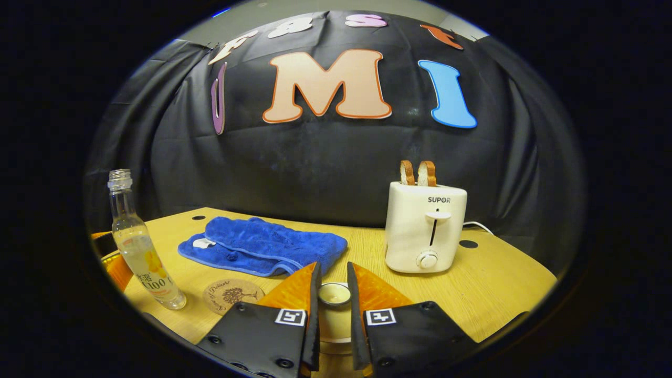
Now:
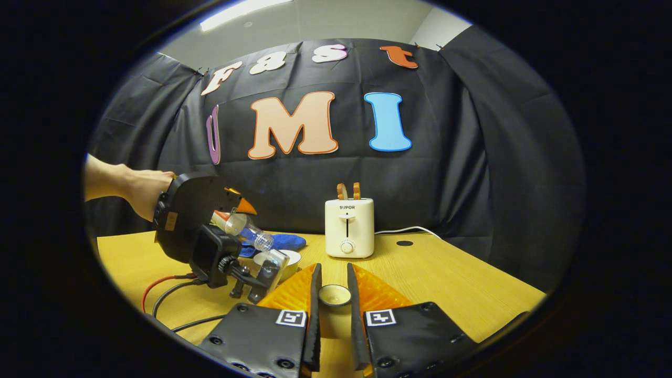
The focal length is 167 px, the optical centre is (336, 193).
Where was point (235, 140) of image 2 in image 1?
[246, 102]
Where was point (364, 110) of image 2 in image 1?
[420, 76]
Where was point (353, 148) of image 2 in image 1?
[411, 116]
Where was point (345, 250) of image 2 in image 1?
[425, 265]
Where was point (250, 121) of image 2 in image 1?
[268, 79]
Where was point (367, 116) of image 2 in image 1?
[425, 83]
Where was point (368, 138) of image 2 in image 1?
[429, 107]
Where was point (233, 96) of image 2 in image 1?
[246, 58]
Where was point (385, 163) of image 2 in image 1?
[448, 140]
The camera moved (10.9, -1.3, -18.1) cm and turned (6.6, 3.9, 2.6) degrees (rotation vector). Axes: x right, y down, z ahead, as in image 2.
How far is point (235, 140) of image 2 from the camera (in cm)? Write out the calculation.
Match in image 1: (246, 102)
Lens distortion: too large to triangulate
Estimated depth ≈ 63.3 cm
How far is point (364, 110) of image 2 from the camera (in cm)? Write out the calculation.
Match in image 1: (420, 76)
Lens distortion: too large to triangulate
Estimated depth ≈ 59.7 cm
